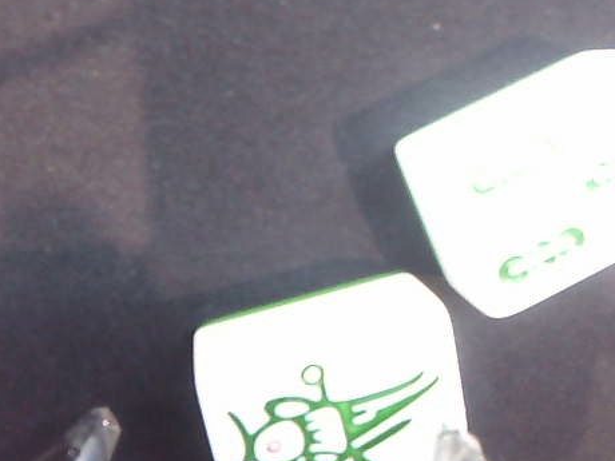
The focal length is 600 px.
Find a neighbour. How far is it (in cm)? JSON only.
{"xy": [548, 177], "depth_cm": 10.2}
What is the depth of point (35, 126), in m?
0.102
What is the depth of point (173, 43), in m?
0.104
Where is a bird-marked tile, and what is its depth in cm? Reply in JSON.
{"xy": [329, 410], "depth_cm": 10.2}
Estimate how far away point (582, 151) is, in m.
0.102
